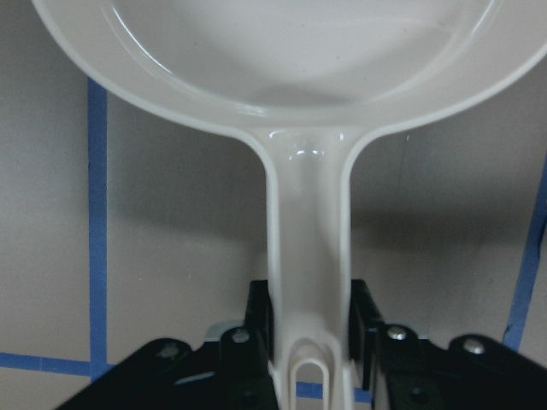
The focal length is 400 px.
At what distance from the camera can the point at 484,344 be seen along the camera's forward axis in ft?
0.338

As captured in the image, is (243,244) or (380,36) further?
(243,244)

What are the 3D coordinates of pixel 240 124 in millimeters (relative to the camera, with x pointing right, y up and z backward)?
(-17, 33, -167)

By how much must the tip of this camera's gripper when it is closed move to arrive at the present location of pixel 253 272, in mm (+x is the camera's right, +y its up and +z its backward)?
(-26, 1, -61)

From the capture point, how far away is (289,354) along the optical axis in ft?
0.491

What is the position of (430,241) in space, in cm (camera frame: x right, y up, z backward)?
(8.1, -2.0, -21.6)

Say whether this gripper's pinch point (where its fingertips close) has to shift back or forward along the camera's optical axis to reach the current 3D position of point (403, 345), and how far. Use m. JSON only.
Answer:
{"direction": "back", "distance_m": 0.055}

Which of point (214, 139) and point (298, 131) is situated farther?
point (214, 139)

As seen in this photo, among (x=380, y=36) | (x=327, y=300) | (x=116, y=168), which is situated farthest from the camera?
(x=116, y=168)

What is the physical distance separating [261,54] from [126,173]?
3.67 inches

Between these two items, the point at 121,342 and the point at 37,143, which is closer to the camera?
the point at 37,143

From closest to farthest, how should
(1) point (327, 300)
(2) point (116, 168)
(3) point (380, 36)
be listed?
(1) point (327, 300)
(3) point (380, 36)
(2) point (116, 168)

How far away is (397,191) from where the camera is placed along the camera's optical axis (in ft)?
0.692

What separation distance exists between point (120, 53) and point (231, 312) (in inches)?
5.63

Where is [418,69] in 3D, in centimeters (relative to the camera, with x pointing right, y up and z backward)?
(6.7, 6.5, -19.4)

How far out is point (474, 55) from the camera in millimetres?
182

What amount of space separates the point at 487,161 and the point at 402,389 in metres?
0.162

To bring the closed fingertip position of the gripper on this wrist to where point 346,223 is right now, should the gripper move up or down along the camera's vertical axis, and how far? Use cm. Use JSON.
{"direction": "up", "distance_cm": 3.1}

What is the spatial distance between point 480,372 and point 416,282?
0.125 m

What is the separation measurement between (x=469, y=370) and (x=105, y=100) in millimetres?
196

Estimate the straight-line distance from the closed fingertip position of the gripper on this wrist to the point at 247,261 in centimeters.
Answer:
6.7

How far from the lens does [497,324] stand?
0.225 meters

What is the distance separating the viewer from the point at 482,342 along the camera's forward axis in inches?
4.08

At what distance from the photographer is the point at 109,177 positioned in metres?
0.211

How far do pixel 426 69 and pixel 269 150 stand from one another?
0.322 ft

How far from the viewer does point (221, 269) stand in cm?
22.0

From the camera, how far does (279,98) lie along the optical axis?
0.198 m
